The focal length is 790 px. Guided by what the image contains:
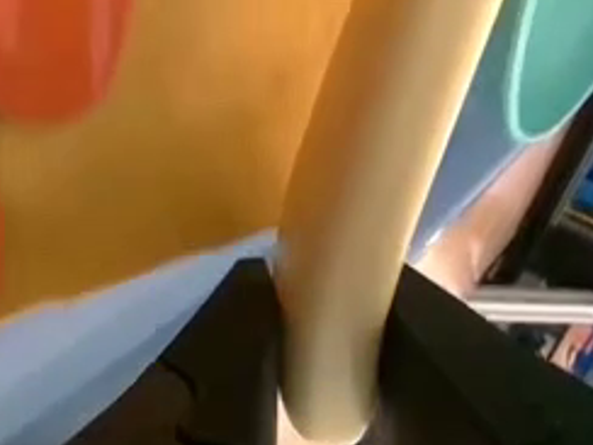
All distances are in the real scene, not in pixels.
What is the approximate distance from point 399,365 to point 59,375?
67 millimetres

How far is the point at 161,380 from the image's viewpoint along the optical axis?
0.236 feet

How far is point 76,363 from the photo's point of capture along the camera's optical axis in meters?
0.132

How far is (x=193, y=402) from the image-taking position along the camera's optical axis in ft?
0.223

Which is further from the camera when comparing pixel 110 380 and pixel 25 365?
pixel 110 380

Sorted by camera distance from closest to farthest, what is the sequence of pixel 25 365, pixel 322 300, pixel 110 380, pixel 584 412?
pixel 584 412 → pixel 322 300 → pixel 25 365 → pixel 110 380

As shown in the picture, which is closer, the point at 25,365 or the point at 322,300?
the point at 322,300

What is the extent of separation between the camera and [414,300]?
9.2 cm

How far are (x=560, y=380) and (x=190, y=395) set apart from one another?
0.032 metres

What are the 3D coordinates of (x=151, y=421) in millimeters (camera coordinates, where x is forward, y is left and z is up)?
(65, 12, -16)

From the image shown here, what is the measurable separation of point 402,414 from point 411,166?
0.026m

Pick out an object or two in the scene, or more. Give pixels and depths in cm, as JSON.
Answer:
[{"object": "cream utensil handle", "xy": [390, 115], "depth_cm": 8.3}]

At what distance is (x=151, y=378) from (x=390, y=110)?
36 mm

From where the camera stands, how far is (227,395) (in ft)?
0.228

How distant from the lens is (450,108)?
0.085 metres

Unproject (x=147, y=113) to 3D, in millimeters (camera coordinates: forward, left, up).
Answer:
(110, 21, 16)

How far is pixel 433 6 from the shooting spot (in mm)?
79

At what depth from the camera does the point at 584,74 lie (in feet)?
0.773
